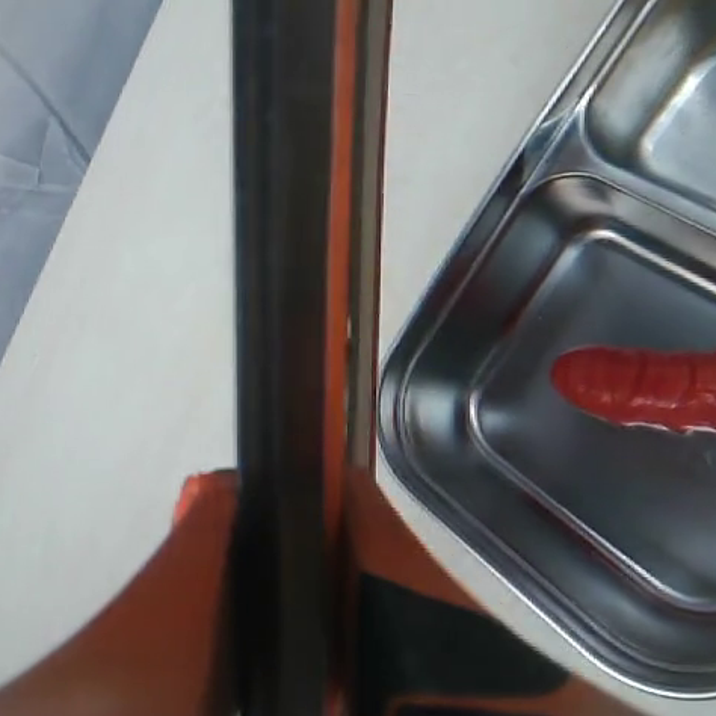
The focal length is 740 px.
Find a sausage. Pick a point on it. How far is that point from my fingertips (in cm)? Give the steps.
Where the fingertips would meet: pixel (290, 527), depth ≈ 12.0 cm
Sausage: pixel (672, 391), depth ≈ 25.3 cm
Ahead = object depth − fingertip depth = 25.3 − 12.0 = 13.3 cm
Right of the fingertips ≈ 13.1 cm
Down from the fingertips ≈ -1.1 cm
Distance = √(ahead² + right² + down²) = √(13.3² + 13.1² + (-1.1)²) = 18.7 cm
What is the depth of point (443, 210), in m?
0.347
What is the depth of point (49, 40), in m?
0.518
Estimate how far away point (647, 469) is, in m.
0.278
